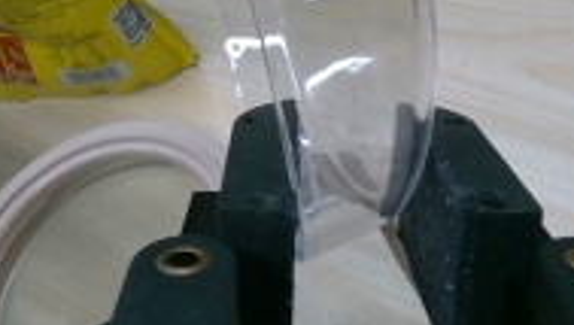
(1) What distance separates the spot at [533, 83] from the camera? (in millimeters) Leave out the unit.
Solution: 254
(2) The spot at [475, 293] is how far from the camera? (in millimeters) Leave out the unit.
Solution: 80
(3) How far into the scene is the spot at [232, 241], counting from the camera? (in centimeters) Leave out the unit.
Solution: 7.8
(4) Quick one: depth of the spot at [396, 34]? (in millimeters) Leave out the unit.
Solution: 81
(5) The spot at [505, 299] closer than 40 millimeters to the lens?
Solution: Nope
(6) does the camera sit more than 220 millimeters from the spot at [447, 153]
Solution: Nope
